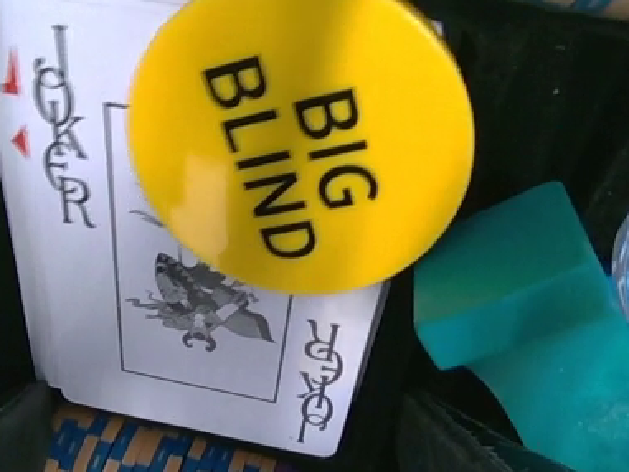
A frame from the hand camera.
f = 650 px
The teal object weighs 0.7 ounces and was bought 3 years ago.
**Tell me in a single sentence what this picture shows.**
It shows a close-up of a yellow big blind button resting on a joker card, with a teal object beside it and blue and tan striped edges below.

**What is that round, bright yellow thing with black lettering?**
It is a poker button marked "BIG BLIND".

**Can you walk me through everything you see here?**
A yellow disc reading "BIG BLIND" sits on top of white playing cards, with a joker showing face up. To the right is a smooth teal object with an angular end, and part of something clear peeks in at the right edge. Blue and tan striped edges, like those of stacked poker chips, show at the bottom left, and the surroundings are dark.

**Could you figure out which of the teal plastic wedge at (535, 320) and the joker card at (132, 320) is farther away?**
The joker card.

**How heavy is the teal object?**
The teal object weighs 0.7 ounces.

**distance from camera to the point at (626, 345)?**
Roughly 9.5 cm.

